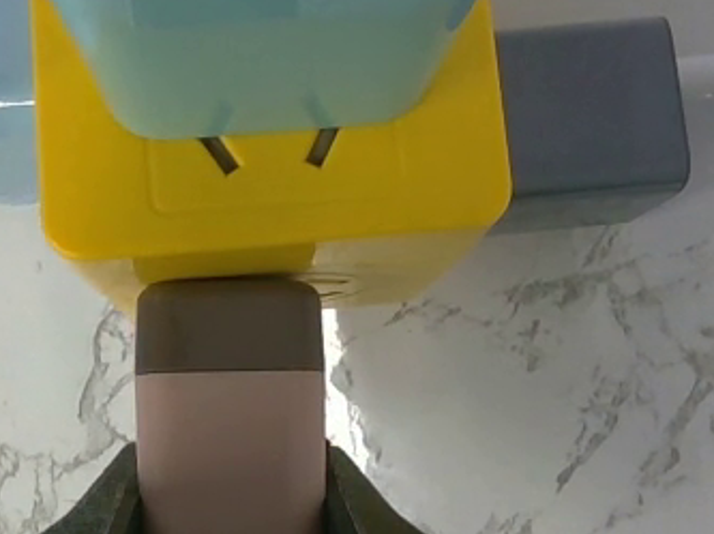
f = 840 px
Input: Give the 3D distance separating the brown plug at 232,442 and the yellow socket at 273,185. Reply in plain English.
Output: Estimated: 3.6 cm.
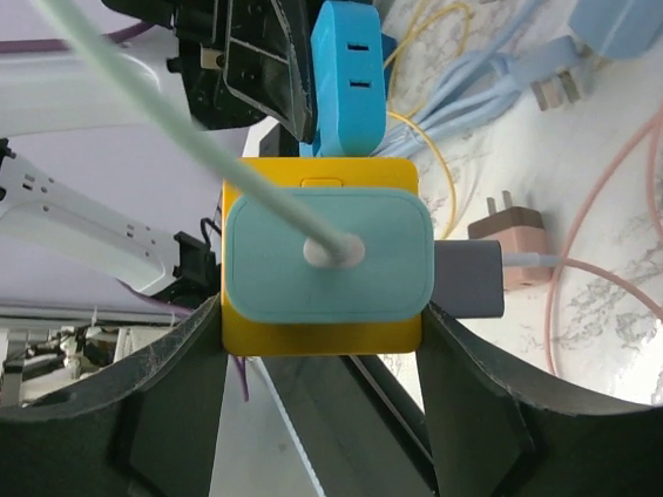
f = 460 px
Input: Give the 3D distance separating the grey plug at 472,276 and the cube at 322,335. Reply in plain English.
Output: Estimated: 6.1 cm.
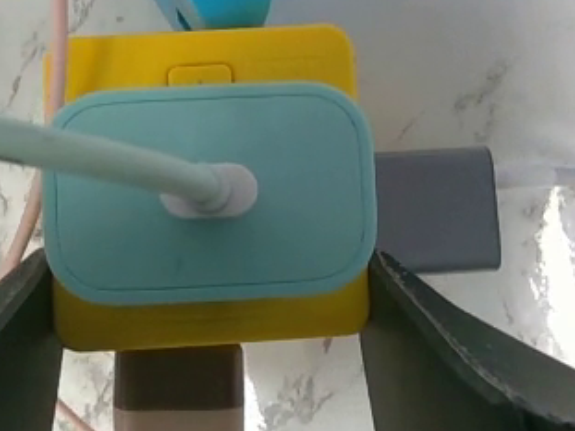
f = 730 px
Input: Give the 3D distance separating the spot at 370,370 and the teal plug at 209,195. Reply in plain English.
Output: Estimated: 5.6 cm.
